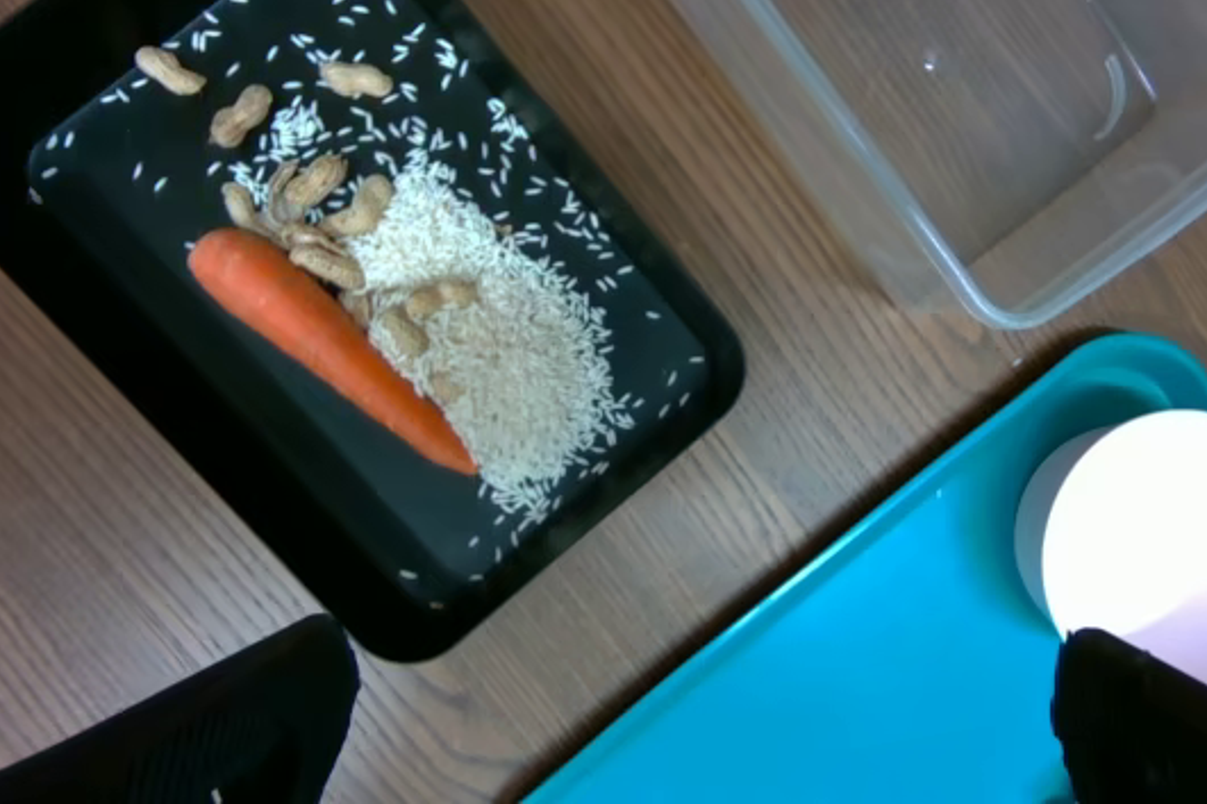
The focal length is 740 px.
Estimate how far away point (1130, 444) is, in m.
0.307
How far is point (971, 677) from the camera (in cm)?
34.1
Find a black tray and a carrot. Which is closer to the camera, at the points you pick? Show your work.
Black tray: at (348, 516), depth ≈ 31.0 cm
Carrot: at (262, 289), depth ≈ 27.9 cm
Compare the depths: 27.9 < 31.0
Answer: carrot
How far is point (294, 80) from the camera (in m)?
0.299
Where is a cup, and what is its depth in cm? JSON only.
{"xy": [1162, 532], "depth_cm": 33.3}
